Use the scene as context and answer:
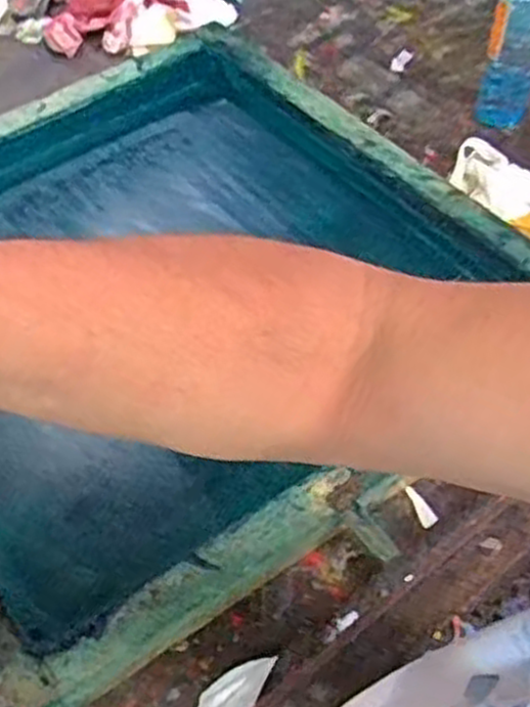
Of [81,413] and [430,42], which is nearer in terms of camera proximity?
[81,413]

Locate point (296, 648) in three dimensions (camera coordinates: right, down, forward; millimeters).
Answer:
(24, 234, 608)

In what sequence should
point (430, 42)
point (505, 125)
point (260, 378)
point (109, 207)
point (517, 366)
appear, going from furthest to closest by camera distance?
point (430, 42), point (505, 125), point (109, 207), point (260, 378), point (517, 366)

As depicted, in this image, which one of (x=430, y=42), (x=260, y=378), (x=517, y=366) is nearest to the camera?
(x=517, y=366)

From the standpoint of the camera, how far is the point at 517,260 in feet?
2.669

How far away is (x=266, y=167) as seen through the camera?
37.88 inches

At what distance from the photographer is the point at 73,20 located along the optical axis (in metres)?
1.109

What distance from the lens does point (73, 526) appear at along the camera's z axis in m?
0.661

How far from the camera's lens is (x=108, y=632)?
0.552m

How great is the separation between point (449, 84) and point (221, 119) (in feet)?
1.013

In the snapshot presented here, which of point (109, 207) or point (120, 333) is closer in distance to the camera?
point (120, 333)

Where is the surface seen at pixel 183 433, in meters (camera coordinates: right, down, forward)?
(-0.036, 0.035, 0.341)

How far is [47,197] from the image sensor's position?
0.934 metres

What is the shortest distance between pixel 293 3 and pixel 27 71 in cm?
38.9

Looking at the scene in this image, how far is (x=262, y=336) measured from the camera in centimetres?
32.3

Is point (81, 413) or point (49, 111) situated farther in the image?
point (49, 111)

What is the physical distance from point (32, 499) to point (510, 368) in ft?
1.613

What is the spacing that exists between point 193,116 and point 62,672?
2.328ft

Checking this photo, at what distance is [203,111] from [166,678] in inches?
27.73

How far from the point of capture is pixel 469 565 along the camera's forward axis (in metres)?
0.643

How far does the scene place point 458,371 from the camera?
1.000ft

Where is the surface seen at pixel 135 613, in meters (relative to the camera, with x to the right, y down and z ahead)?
(-0.095, 0.191, 0.558)

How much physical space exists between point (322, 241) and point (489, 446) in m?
0.618
